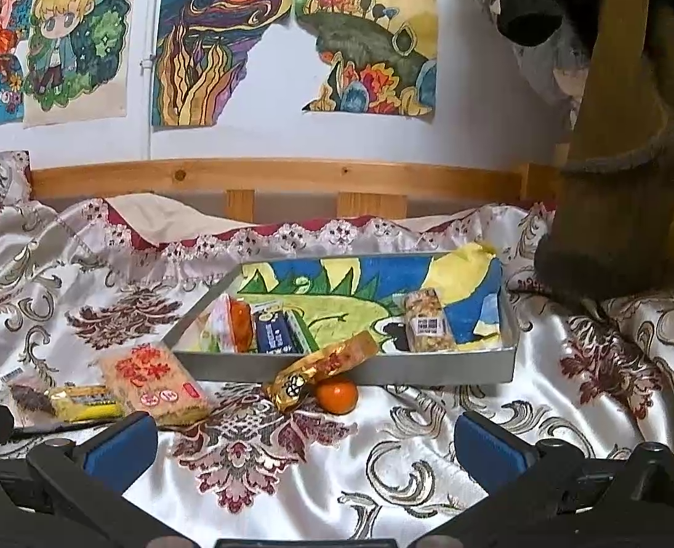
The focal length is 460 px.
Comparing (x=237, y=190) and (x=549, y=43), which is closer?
(x=549, y=43)

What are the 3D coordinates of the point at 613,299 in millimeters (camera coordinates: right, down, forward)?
(282, 21, 406)

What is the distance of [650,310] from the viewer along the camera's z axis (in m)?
0.328

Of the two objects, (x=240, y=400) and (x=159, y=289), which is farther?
(x=159, y=289)

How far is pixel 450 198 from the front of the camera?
2.501 ft

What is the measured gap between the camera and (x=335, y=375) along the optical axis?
1.208 feet

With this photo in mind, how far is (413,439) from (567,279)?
228 millimetres

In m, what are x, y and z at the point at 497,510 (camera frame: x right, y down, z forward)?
(0.026, 0.037, 0.063)

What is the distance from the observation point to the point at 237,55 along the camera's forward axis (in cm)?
75.9

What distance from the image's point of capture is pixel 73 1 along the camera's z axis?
0.709m

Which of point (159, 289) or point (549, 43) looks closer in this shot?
point (549, 43)

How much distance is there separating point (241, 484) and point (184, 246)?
0.494 metres

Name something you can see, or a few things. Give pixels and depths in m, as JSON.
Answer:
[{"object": "small orange", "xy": [338, 394], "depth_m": 0.352}, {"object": "gold packet", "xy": [322, 367], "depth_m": 0.364}, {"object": "grey tray", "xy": [436, 367], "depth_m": 0.376}, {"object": "brown boot", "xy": [615, 139], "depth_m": 0.357}, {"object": "yellow bar", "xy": [82, 402], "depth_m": 0.344}, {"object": "rice-cracker pack", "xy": [153, 376], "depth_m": 0.373}]

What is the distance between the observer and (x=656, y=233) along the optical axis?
380 millimetres

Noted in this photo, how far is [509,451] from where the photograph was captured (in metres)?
0.094

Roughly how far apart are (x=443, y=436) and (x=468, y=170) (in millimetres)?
543

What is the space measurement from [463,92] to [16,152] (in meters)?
0.856

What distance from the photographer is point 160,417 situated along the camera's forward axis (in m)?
0.332
